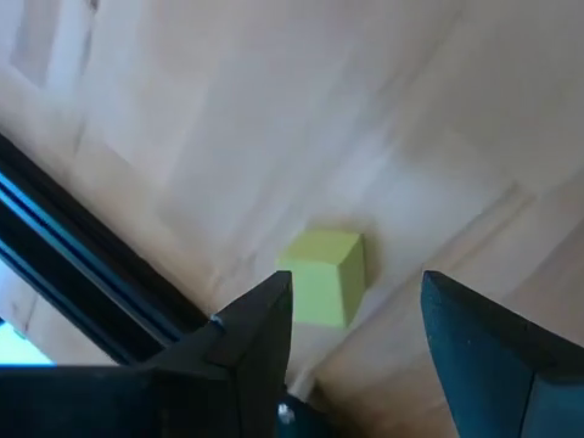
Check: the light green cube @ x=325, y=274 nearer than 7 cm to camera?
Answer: No.
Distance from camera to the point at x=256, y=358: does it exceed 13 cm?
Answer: No.
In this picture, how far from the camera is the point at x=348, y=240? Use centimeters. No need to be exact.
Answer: 17 cm.
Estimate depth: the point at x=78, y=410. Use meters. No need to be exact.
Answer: 0.04 m.
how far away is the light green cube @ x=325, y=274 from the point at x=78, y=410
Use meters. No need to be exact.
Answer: 0.13 m.
